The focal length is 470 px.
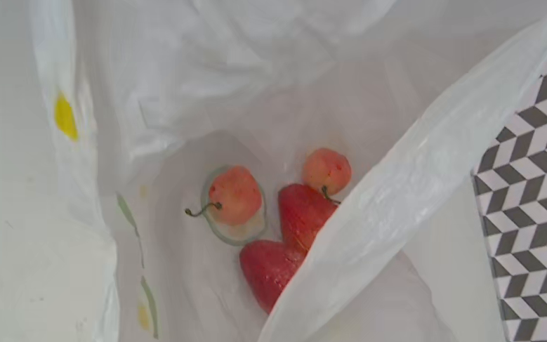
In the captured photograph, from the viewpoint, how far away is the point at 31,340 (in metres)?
0.269

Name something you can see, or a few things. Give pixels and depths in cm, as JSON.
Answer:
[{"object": "fake fruits", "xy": [269, 270], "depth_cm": 36.2}]

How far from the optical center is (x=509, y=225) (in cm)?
58.7

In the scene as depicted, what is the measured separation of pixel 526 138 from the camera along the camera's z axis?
58.2cm

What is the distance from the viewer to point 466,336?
1.802 feet

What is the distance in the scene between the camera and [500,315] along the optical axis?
58.8 cm

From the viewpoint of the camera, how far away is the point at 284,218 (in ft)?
1.309

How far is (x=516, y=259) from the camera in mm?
577

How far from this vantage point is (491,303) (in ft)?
1.912
